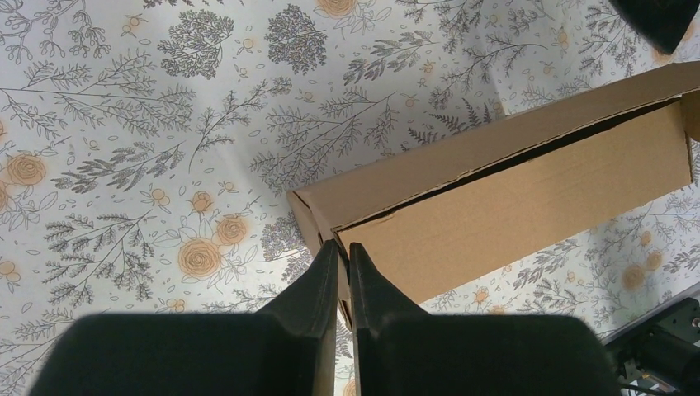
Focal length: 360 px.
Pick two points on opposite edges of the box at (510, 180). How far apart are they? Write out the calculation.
Physical size ≈ 8.2 cm
Opposite edges: (491, 123), (535, 252)
Apparent size = sqrt((535 - 491)^2 + (252 - 123)^2) = 136 px
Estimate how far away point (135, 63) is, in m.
0.310
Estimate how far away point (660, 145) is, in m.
0.225
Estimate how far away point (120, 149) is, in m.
0.317
